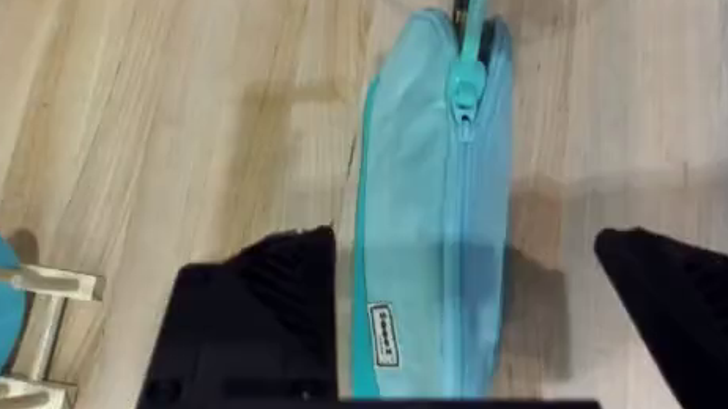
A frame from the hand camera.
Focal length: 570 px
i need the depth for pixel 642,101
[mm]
The camera is 382 millimetres from pixel 642,101.
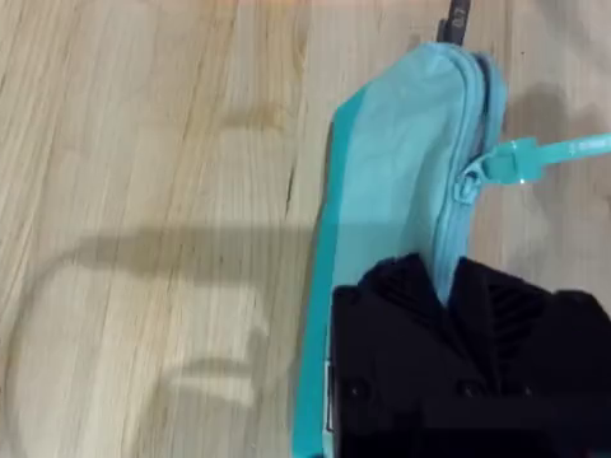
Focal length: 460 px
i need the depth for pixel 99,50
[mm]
The camera is 281 millimetres from pixel 99,50.
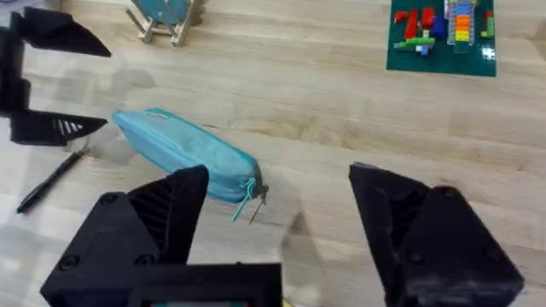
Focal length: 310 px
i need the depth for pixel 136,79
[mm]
The camera is 570 millimetres from pixel 136,79.
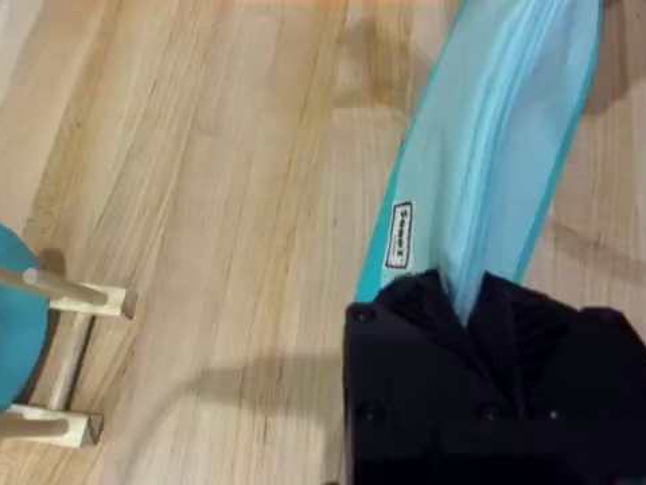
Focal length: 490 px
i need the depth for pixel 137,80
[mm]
The camera is 341 millimetres from pixel 137,80.
